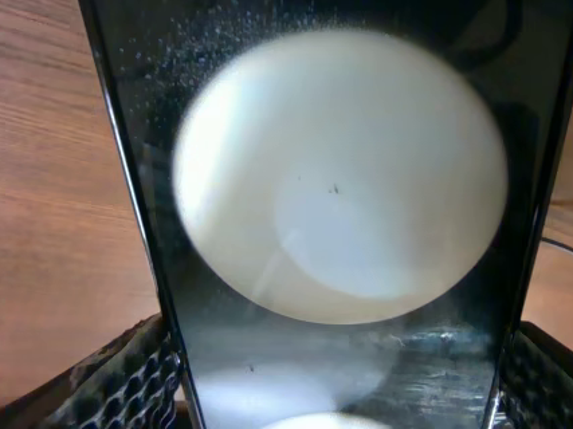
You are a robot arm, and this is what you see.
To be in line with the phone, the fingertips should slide 22 mm to the left.
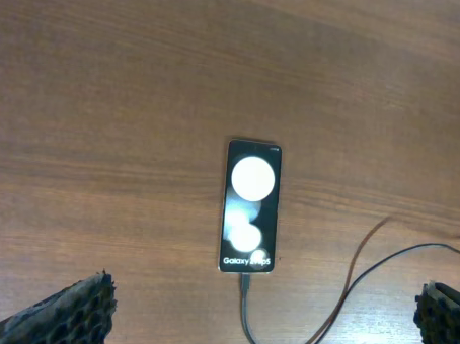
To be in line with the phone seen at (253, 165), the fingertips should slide 25 mm to the left.
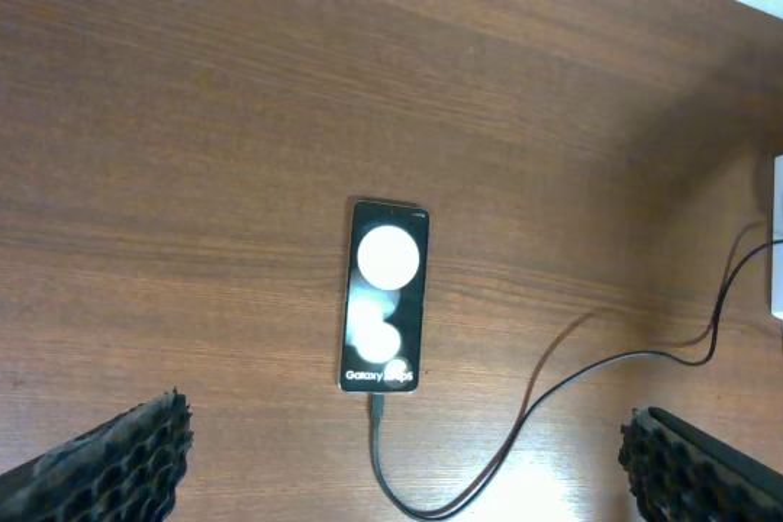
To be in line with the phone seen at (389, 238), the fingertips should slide 25 mm to the left.
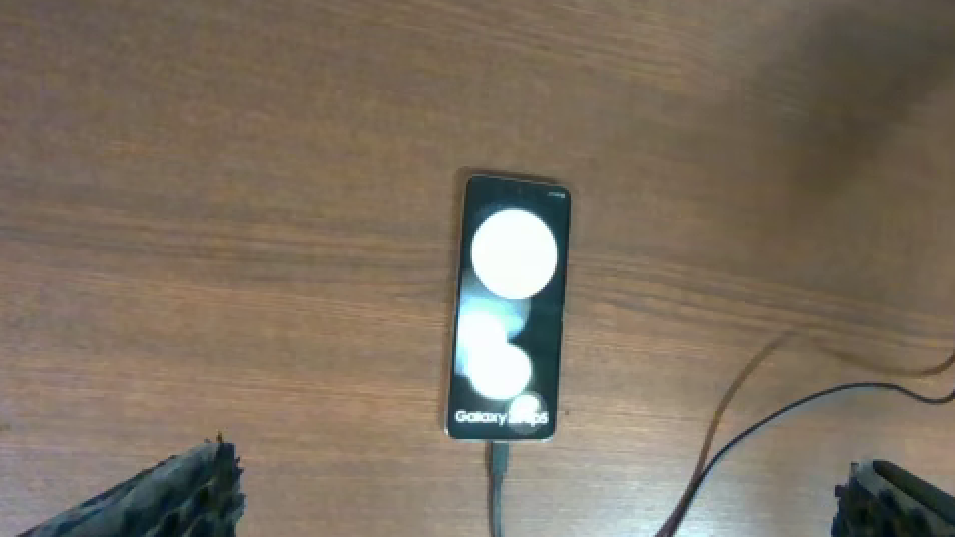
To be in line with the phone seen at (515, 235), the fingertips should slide 25 mm to the left.
